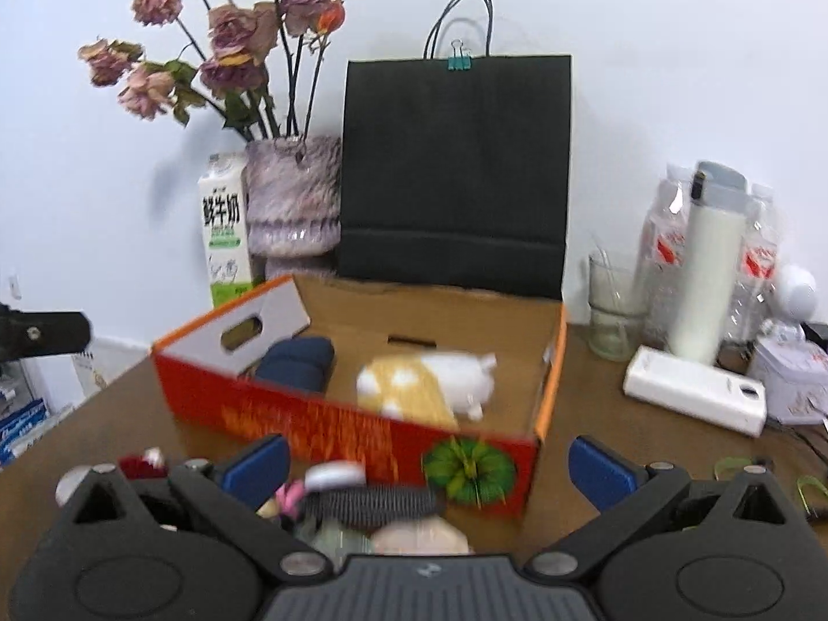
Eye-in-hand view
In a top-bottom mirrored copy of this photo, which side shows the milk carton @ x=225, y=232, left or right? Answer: Left
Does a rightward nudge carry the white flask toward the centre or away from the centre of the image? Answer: Away from the centre
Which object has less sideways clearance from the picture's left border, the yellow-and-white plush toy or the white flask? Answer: The yellow-and-white plush toy
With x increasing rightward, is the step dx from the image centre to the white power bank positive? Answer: Yes
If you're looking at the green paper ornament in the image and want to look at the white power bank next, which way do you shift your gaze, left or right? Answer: Right
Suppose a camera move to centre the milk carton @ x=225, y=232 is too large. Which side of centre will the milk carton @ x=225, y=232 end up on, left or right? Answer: Right
